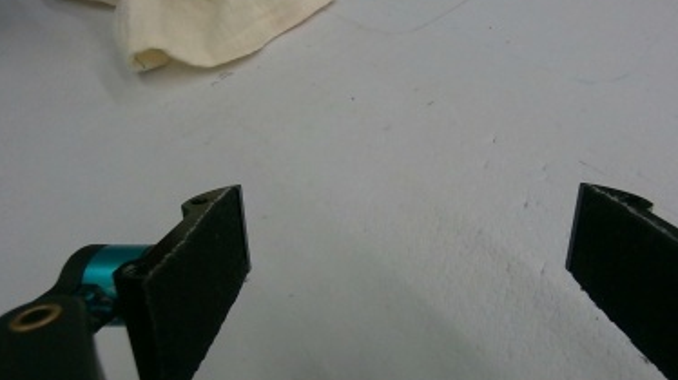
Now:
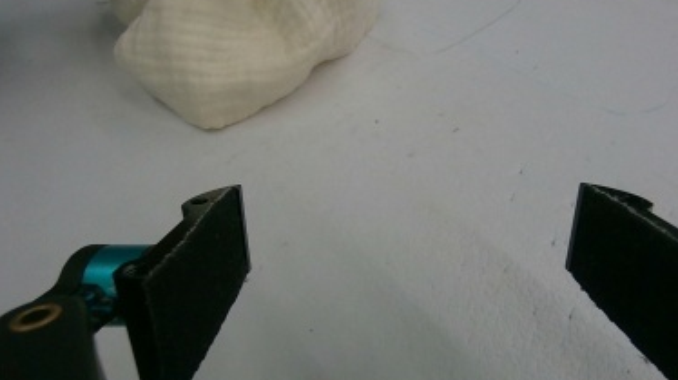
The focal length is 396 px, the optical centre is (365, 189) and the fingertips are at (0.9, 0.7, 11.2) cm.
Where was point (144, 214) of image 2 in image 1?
[126, 199]
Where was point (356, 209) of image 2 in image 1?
[335, 182]
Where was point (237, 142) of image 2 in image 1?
[214, 123]
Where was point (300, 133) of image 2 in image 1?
[276, 111]
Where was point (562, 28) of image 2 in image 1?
[535, 3]
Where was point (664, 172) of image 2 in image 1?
[634, 136]
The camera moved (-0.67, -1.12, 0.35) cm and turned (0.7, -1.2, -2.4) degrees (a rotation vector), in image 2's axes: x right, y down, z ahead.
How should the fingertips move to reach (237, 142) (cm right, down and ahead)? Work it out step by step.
Match in image 1: (214, 123)
Lens distortion: small
Without the rotation = (214, 123) rotated by (-0.7, 1.2, 2.4) degrees = (226, 122)
Parallax in y = 122 - 142 = -20 px
Pixels from centre = 122 - 189 = -67 px
Depth = (focal length × move down - pixels from centre × move ahead) / parallax = (396 × (-1.12) - (-67) × 0.35) / (-20) = (-443.52 - (-23.45)) / (-20) = -420.07 / (-20) = 21.0 cm
Right of the camera = (x - centre x) × depth / focal length = (237 - 365) × 21.0 / 396 = -6.8 cm
Down from the camera = (y - centre y) × depth / focal length = (142 - 189) × 21.0 / 396 = -2.5 cm
Offset = (right, down, depth) - fingertips = (-6.8, -2.5, 21.0) - (0.9, 0.7, 11.2) = (-7.7, -3.2, 9.8) cm
Between the fingers? no
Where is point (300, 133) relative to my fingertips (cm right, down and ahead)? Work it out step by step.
Match in image 1: (276, 111)
Lens distortion: small
Without the rotation = (276, 111) rotated by (-0.7, 1.2, 2.4) degrees = (288, 113)
Parallax in y = 113 - 133 = -20 px
Pixels from centre = 113 - 189 = -76 px
Depth = (focal length × move down - pixels from centre × move ahead) / parallax = (396 × (-1.12) - (-76) × 0.35) / (-20) = (-443.52 - (-26.6)) / (-20) = -416.92 / (-20) = 20.8 cm
Right of the camera = (x - centre x) × depth / focal length = (300 - 365) × 20.8 / 396 = -3.4 cm
Down from the camera = (y - centre y) × depth / focal length = (133 - 189) × 20.8 / 396 = -2.9 cm
Offset = (right, down, depth) - fingertips = (-3.4, -2.9, 20.8) - (0.9, 0.7, 11.2) = (-4.3, -3.6, 9.6) cm
Between the fingers? no
